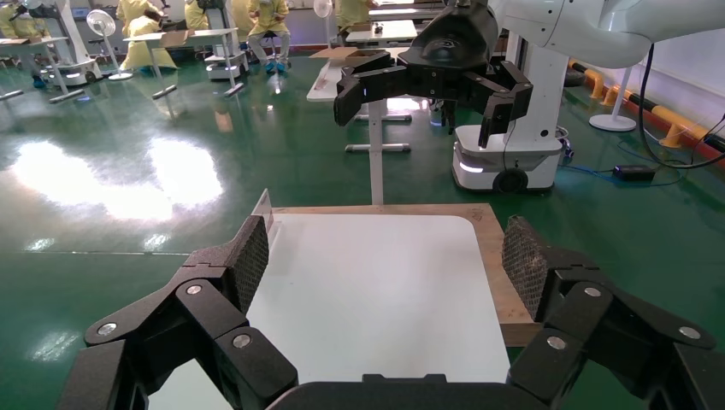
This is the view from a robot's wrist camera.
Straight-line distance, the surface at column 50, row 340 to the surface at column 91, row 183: 1.6 m.
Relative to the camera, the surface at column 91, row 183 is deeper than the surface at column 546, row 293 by 2.8 m.
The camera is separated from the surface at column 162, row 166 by 3.1 m.
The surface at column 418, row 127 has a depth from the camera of 3.7 m.
